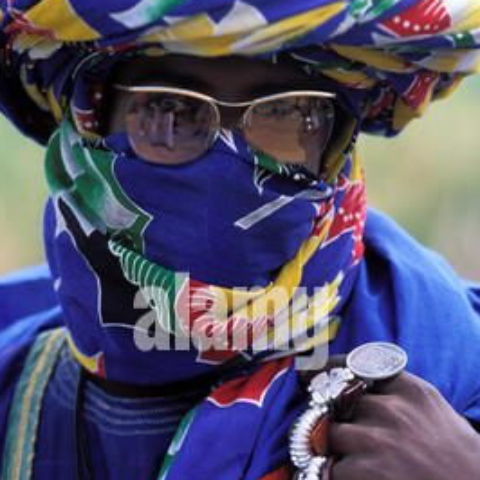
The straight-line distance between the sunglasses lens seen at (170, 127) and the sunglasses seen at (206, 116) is 2.4 cm.
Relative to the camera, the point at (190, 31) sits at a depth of 73.4 cm.
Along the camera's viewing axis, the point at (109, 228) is 79.7 cm out.
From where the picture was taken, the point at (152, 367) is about 82.8 cm away.
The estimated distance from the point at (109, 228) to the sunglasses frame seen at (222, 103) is 10.6 cm.
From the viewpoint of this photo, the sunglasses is 77.7 cm away.
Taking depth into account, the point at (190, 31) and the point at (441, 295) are 25.3 cm apart.
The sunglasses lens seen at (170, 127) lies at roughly 78.1 cm from the camera.
